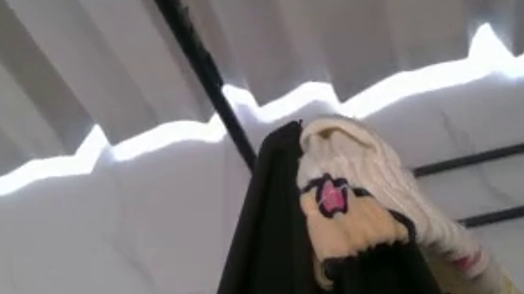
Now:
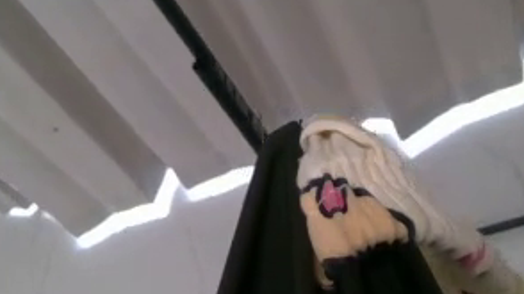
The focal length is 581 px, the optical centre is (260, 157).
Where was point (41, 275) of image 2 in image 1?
out of view
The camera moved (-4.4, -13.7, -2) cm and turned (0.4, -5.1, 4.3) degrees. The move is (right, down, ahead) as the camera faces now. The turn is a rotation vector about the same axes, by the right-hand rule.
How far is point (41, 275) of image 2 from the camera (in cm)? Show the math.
Match in image 1: out of view, so can't triangulate
Depth by eye ≈ 164.4 cm
